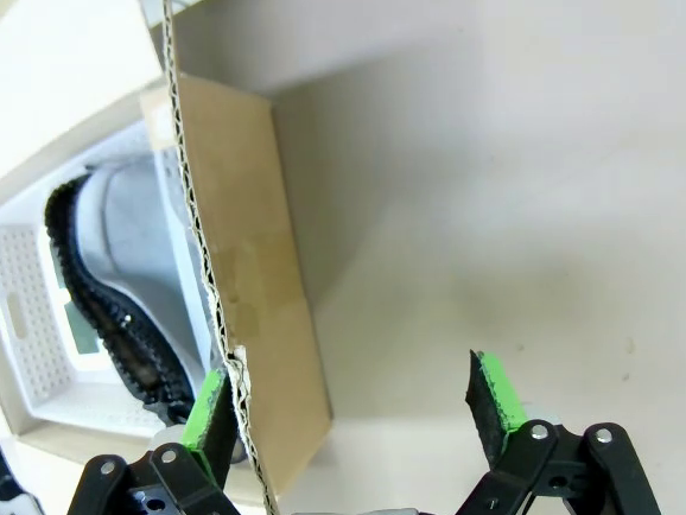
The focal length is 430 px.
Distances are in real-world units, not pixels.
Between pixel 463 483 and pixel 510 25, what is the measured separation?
1.055 ft

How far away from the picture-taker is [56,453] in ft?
0.99

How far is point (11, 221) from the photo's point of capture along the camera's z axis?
371 millimetres

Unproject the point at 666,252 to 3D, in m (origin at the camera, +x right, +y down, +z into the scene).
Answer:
(0.203, -0.005, 0.219)

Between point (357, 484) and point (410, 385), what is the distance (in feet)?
0.35

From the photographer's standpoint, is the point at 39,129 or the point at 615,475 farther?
the point at 39,129

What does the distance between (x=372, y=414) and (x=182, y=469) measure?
0.23 meters

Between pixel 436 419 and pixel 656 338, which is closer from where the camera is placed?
pixel 656 338

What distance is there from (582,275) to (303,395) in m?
0.20

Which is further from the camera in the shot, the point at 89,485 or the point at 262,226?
the point at 262,226

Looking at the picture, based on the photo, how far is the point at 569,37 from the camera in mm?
221

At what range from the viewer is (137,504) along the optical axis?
8.9cm

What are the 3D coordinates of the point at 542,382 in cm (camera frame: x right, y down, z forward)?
(13.3, 8.2, 25.8)

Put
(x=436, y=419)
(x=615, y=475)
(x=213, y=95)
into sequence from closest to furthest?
1. (x=615, y=475)
2. (x=213, y=95)
3. (x=436, y=419)

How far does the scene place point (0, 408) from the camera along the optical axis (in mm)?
344

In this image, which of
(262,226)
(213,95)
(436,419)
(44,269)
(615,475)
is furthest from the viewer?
(44,269)

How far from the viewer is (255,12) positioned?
28.7 centimetres

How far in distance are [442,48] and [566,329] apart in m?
0.20

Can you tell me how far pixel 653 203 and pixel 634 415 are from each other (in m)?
0.14

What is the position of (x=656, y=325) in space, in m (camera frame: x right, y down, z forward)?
(0.204, 0.042, 0.226)

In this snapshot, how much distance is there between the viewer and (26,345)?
382 mm

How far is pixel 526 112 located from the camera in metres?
0.24

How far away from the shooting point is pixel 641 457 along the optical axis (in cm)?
23.7
